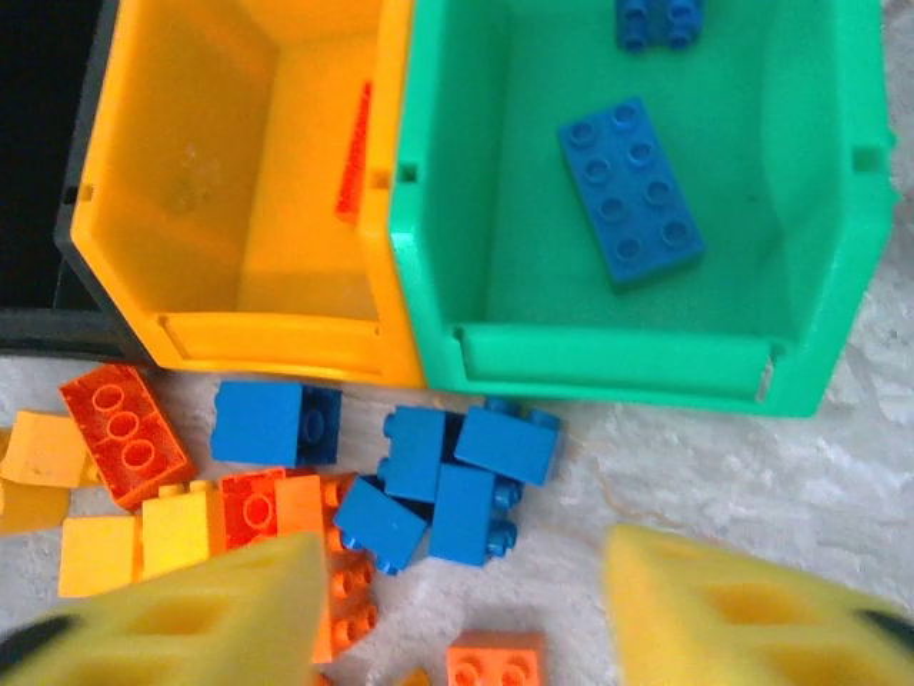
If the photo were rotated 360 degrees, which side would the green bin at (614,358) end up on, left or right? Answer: Right
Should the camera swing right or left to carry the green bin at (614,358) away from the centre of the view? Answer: Left
